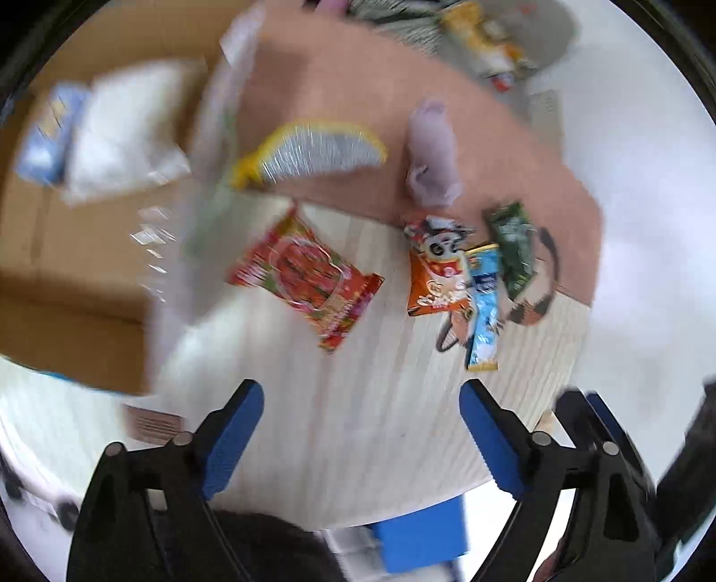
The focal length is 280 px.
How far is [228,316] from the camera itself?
20.6cm

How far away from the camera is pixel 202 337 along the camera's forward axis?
200 millimetres

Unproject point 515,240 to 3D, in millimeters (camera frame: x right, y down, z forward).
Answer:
(186, -74, 282)

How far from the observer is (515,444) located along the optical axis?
0.065 m

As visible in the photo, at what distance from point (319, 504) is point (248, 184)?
1.236 feet

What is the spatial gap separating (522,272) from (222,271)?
327mm

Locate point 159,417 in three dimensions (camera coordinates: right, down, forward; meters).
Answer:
(-0.191, 0.109, 0.194)

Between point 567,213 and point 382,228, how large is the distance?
372 mm

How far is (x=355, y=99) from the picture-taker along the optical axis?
0.202 m

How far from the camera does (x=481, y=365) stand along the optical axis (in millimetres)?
332

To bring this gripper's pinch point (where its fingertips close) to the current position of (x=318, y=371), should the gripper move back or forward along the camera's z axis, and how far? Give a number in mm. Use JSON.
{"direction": "forward", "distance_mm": 116}

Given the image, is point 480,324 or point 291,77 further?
point 480,324

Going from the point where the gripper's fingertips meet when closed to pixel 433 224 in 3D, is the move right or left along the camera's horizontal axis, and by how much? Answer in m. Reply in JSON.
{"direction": "right", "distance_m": 0.071}

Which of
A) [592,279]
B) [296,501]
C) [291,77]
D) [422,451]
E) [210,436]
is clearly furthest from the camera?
[592,279]

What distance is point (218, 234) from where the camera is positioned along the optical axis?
0.189 m

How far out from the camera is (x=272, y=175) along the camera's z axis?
187mm

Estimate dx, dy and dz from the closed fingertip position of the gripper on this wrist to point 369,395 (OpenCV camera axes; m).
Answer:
(0.011, 0.061, 0.144)

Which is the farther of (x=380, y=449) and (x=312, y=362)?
(x=380, y=449)

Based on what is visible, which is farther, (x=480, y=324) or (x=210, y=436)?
(x=480, y=324)

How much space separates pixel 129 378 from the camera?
126 millimetres

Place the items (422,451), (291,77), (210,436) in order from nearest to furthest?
(210,436) → (291,77) → (422,451)

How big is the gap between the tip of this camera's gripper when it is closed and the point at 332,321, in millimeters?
114

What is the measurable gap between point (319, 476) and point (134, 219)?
1.068 feet

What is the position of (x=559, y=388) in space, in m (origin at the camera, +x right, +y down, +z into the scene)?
(0.452, 0.192, 0.474)

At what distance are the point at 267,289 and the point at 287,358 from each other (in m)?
0.064

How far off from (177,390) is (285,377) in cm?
10.4

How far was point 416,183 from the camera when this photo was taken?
0.795 feet
